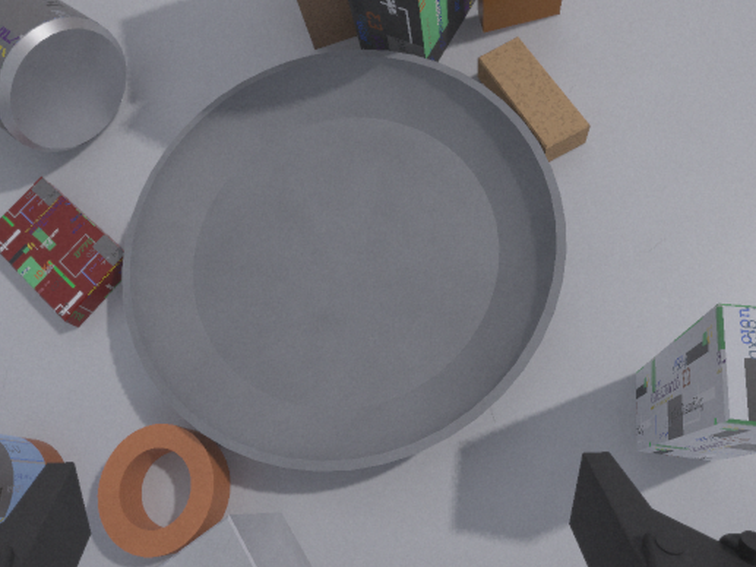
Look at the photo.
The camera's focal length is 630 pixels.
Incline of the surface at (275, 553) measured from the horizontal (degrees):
90
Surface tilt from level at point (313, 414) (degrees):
29
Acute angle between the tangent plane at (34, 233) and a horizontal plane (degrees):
0
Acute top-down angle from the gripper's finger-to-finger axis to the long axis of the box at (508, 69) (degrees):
66
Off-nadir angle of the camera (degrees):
20
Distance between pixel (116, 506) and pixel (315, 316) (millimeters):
114
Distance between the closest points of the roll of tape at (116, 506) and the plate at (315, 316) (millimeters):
7
